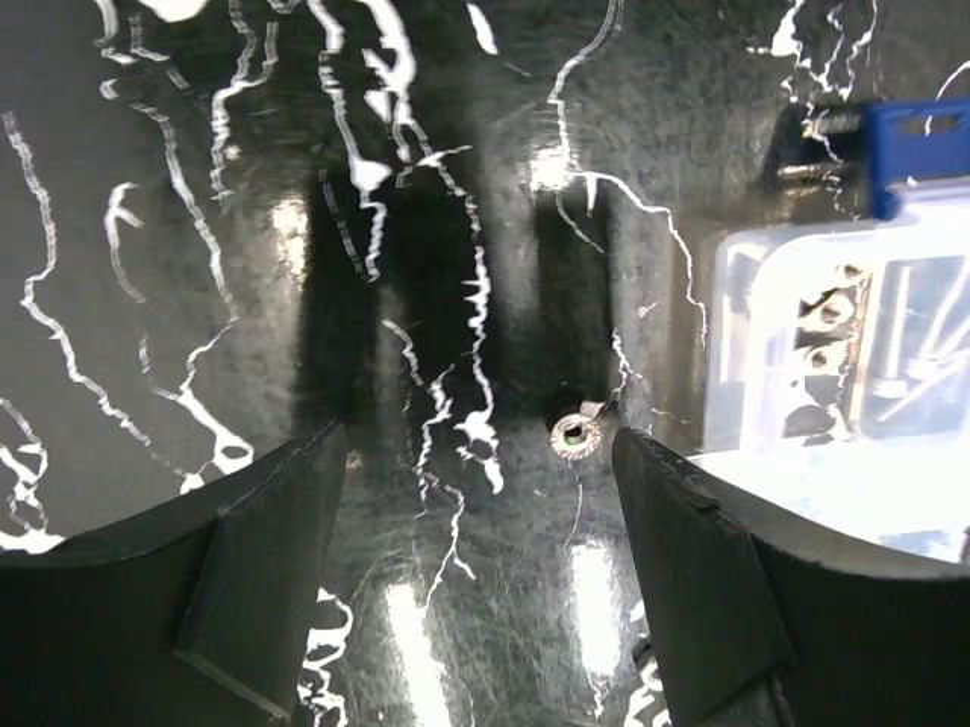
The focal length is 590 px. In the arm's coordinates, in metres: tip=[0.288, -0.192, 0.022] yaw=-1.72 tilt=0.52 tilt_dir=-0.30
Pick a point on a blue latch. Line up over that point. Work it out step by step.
Blue latch: pixel (917, 140)
Where the gripper would land: (476, 425)
Gap right in the picture ~ 0.089 m
Gap up in the picture ~ 0.073 m
Picture right, in the arm's axes = (cos(yaw), sin(yaw)) = (cos(-1.72), sin(-1.72)) = (-0.149, -0.989)
Picture up, in the arm's axes = (-sin(yaw), cos(yaw)) = (0.989, -0.149)
Move = gap right * picture right + gap up * picture up = 0.089 * (-0.149, -0.989) + 0.073 * (0.989, -0.149) = (0.059, -0.099) m
Goal = tip + move = (0.288, -0.192) + (0.059, -0.099) = (0.347, -0.291) m
Length of the move = sqrt(0.059**2 + (-0.099)**2) = 0.115 m
Lined up to begin with (within 0.02 m)? 0.115 >= 0.02, so no
